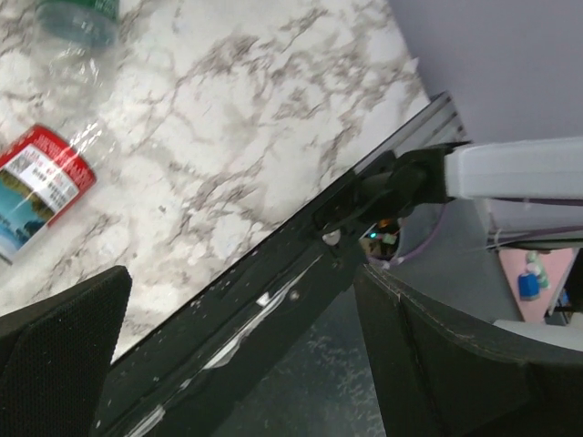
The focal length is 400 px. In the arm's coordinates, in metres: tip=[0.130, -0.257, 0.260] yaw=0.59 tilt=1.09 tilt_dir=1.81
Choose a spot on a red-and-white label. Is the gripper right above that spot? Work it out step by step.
Red-and-white label: pixel (14, 199)
Where the gripper would land: (96, 269)
Offset right in the picture ≈ -0.070 m
Offset up in the picture ≈ 0.049 m
Picture right, in the arm's axes = (cos(yaw), sin(yaw)) = (cos(0.59), sin(0.59)) = (0.831, 0.556)
Picture up, in the arm's axes = (-sin(yaw), cos(yaw)) = (-0.556, 0.831)
Move = offset right × picture right + offset up × picture up = -0.070 × (0.831, 0.556) + 0.049 × (-0.556, 0.831) = (-0.085, 0.002) m
Target = tip + move = (0.130, -0.257) + (-0.085, 0.002) = (0.045, -0.255) m
Distance to move = √((-0.085)² + 0.002²) = 0.085 m
Lined up (within 0.02 m)? 0.085 ≥ 0.02, so no
